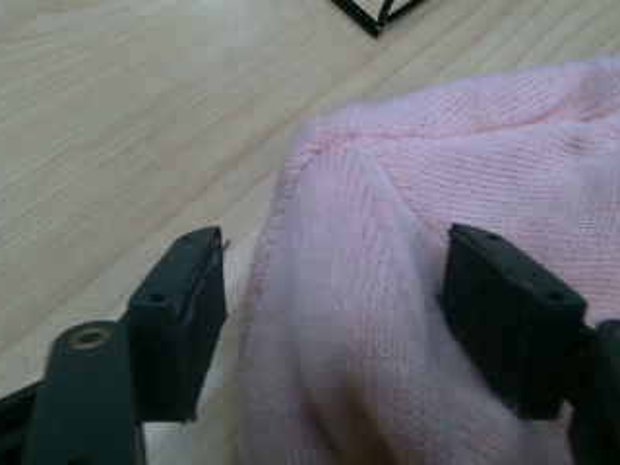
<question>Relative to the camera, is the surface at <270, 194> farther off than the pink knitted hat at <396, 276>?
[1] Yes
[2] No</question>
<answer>[1] Yes</answer>
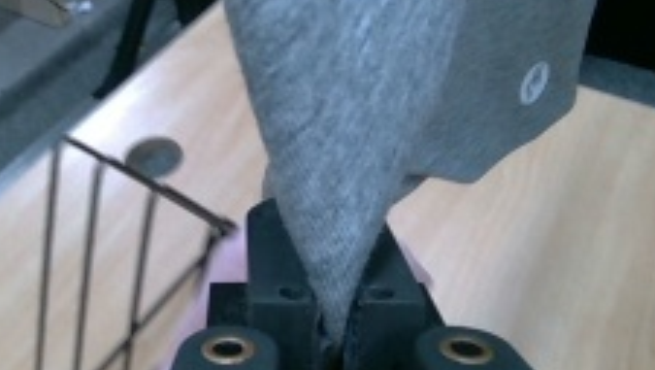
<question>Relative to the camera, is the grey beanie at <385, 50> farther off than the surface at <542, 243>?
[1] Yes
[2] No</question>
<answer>[2] No</answer>
